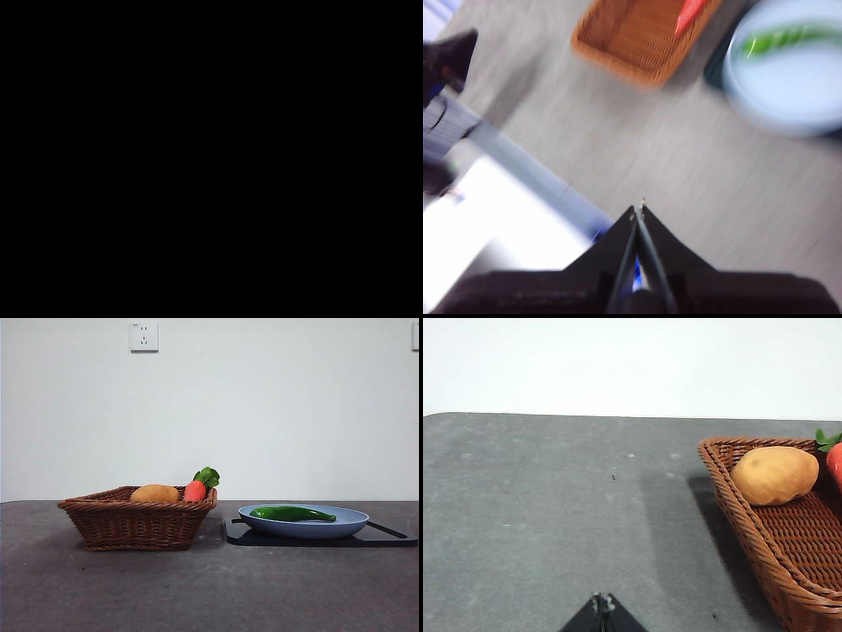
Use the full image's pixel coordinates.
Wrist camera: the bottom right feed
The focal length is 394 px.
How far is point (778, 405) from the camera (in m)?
0.736
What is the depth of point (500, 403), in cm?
71.5
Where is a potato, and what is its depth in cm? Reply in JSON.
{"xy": [775, 474], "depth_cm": 39.2}
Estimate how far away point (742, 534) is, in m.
0.310
